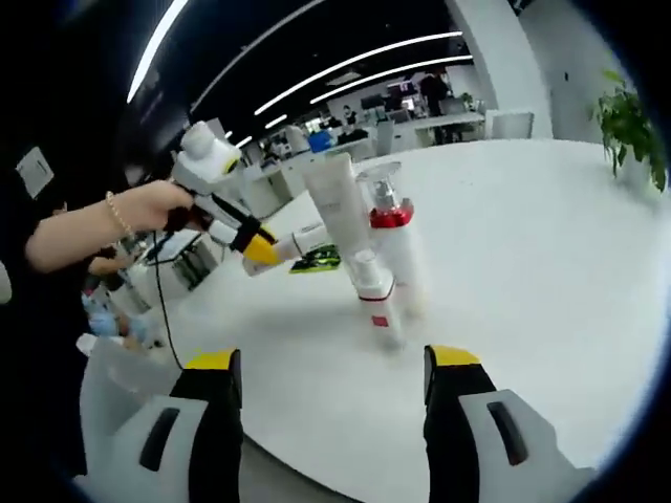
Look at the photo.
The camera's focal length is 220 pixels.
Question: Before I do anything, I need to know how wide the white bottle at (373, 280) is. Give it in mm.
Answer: Around 28 mm across.

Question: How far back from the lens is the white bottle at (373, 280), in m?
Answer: About 0.172 m from the camera.

